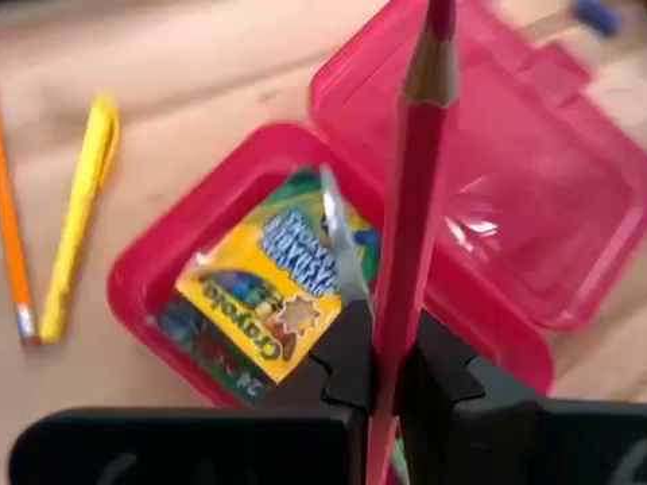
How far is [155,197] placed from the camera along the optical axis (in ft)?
0.809

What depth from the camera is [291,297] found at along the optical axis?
21.7 cm

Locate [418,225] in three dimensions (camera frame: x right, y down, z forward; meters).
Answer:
(0.014, -0.002, 0.064)

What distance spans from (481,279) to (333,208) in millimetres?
99

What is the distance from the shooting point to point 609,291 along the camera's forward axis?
0.996 ft

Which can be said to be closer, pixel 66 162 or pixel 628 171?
pixel 66 162

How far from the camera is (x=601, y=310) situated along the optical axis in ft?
0.982

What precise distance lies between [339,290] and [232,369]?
0.065 metres

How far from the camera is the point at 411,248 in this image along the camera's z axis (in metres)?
0.066

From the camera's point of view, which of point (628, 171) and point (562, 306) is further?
point (628, 171)

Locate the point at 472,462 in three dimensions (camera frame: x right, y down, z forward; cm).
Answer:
(1.7, 2.5, 4.8)

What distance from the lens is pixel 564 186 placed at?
0.316 m

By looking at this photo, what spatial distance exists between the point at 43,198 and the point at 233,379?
136mm

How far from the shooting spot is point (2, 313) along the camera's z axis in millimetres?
216

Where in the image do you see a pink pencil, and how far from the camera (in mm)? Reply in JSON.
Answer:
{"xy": [415, 175], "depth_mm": 61}

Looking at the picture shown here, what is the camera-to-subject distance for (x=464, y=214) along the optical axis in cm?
28.5

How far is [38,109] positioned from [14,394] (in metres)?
0.147

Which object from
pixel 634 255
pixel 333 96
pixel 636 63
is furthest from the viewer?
pixel 636 63
